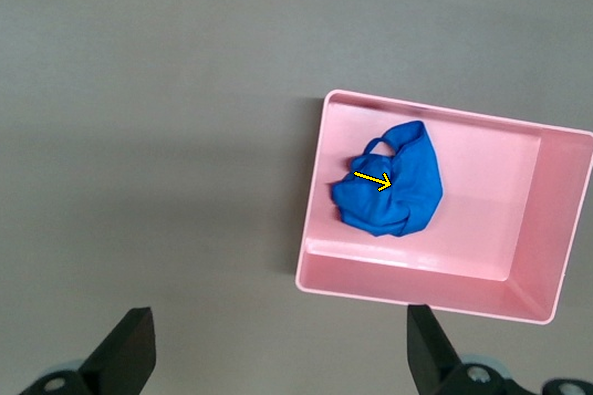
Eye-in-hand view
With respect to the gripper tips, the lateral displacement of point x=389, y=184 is 120 mm to the right.
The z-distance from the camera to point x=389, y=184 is 558 mm.
